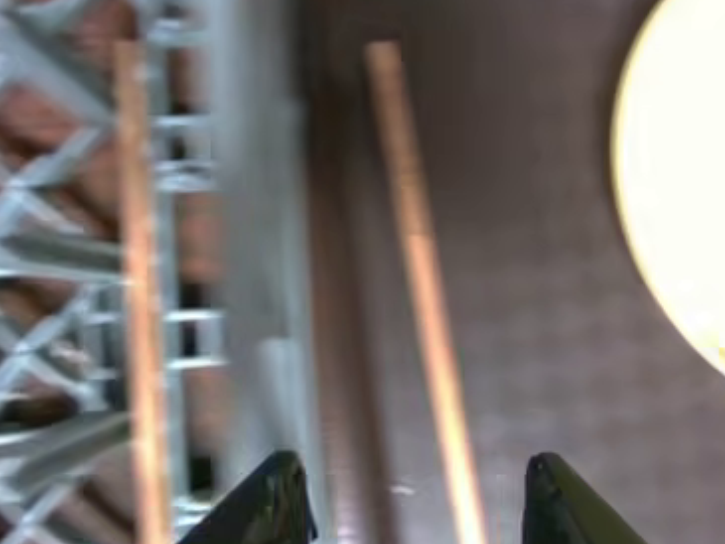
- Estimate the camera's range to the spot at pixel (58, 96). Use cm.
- 22.7 cm
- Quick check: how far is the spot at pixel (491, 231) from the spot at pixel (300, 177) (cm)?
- 7.2 cm
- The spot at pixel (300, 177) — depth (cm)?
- 22.9 cm
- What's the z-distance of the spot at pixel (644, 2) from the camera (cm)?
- 24.2 cm
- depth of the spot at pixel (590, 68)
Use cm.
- 24.0 cm
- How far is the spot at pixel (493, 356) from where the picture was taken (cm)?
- 23.2 cm
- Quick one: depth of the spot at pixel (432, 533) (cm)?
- 22.8 cm
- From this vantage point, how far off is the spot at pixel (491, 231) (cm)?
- 23.6 cm
